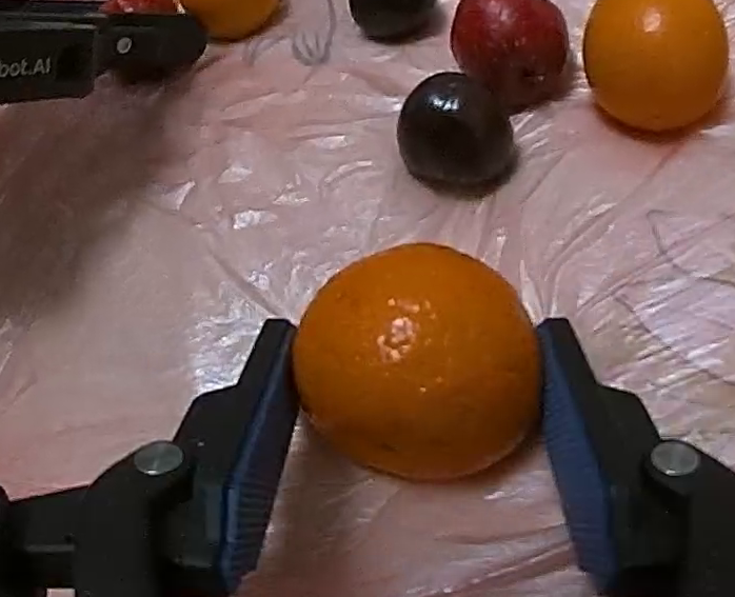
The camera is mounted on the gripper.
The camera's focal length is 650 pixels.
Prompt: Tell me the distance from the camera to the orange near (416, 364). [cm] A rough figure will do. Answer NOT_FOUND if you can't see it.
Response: 10

